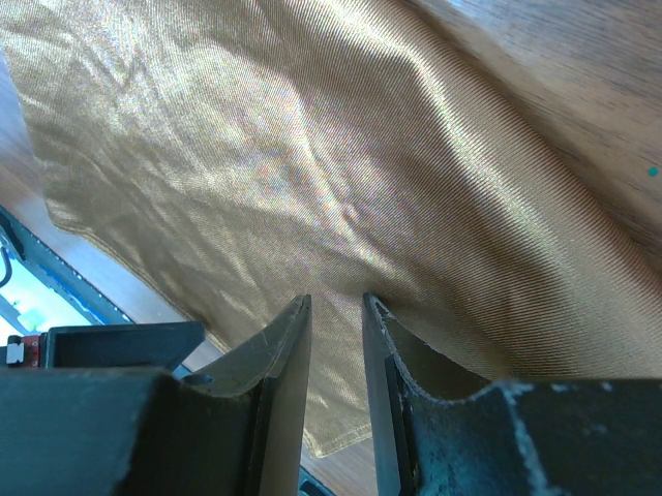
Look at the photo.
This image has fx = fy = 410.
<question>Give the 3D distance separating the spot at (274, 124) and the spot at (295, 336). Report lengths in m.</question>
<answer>0.065</answer>
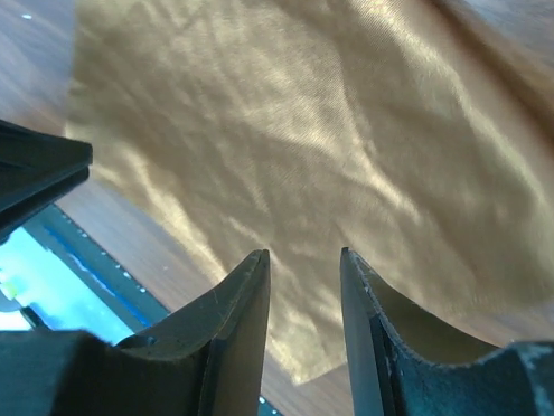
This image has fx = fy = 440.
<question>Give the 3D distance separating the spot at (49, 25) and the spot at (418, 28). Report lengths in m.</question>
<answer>0.257</answer>
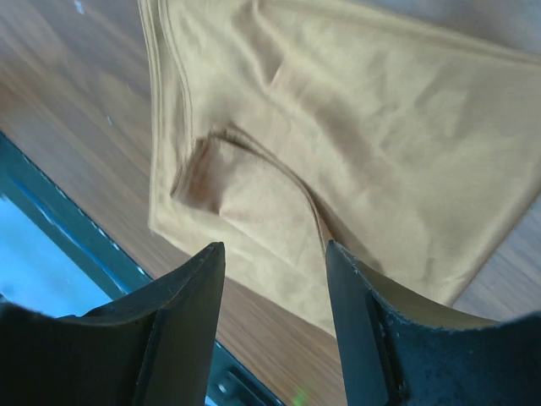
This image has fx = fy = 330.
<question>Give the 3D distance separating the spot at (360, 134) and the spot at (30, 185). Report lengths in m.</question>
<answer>0.440</answer>
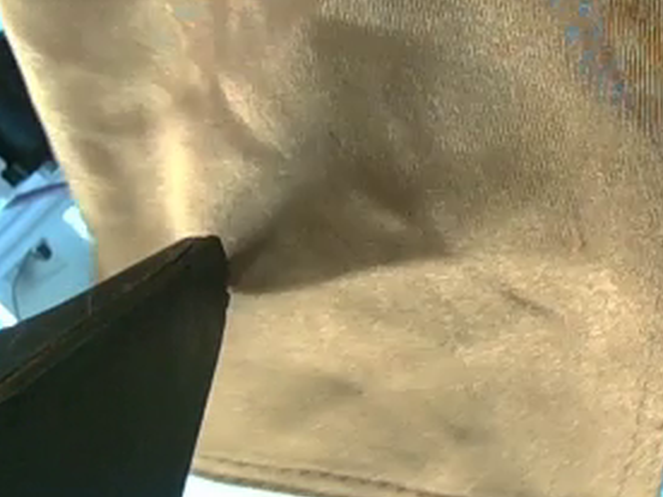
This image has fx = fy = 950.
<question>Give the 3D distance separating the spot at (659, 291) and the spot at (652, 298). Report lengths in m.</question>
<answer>0.002</answer>
